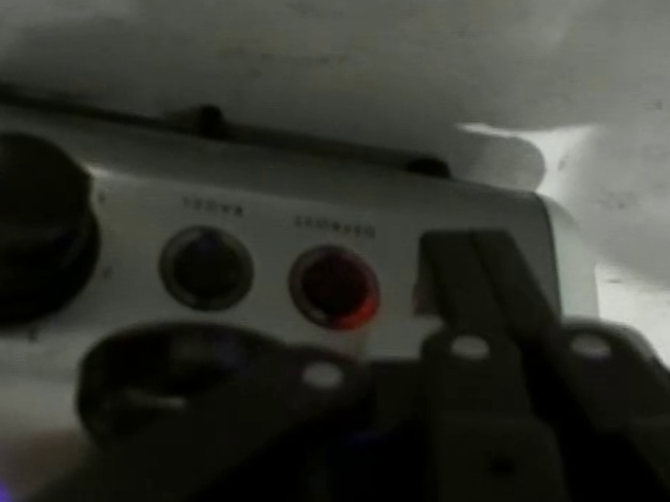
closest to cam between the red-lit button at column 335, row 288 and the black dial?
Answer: black dial
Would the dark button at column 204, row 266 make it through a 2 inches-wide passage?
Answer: yes
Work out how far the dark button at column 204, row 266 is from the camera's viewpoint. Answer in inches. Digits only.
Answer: 7
